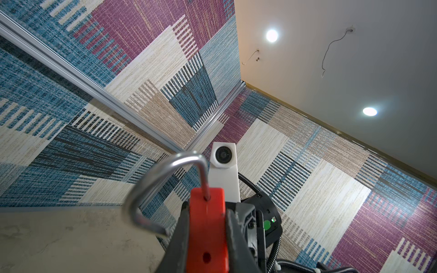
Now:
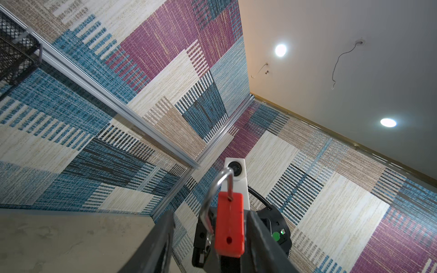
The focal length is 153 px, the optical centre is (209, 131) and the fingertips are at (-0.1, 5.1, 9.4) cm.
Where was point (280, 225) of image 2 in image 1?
[271, 212]
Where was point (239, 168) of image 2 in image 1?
[229, 154]
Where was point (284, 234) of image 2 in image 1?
[275, 222]
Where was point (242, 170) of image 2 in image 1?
[232, 156]
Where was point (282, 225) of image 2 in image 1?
[273, 212]
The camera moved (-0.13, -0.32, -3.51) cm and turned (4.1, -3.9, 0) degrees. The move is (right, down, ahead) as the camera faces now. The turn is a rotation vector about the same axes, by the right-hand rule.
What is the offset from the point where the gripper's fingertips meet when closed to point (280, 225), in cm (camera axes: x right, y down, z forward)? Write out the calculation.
Match in image 1: (271, 212)
Lens distortion: small, but non-square pixels can throw off triangulation
Depth ≈ 26.6 cm
Right of the camera ≈ 12.4 cm
Down from the camera ≈ 15.2 cm
Offset = (right, down, depth) - fingertips = (12.4, 15.2, 26.6) - (-0.1, 5.1, 9.4) = (12.5, 10.1, 17.2) cm
Between the fingers? no
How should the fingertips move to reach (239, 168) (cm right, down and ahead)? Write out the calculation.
Match in image 1: (229, 154)
Lens distortion: small
Corrected for the turn = (229, 154) rotated by (-4.1, 3.9, 0) degrees = (240, 166)
Disparity in y = 166 - 168 = -2 px, too small to triangulate
Depth ≈ 24.5 cm
Right of the camera ≈ 4.7 cm
Down from the camera ≈ 5.5 cm
Offset = (right, down, depth) - fingertips = (4.7, 5.5, 24.5) - (-0.1, 5.1, 9.4) = (4.8, 0.4, 15.1) cm
Between the fingers? no
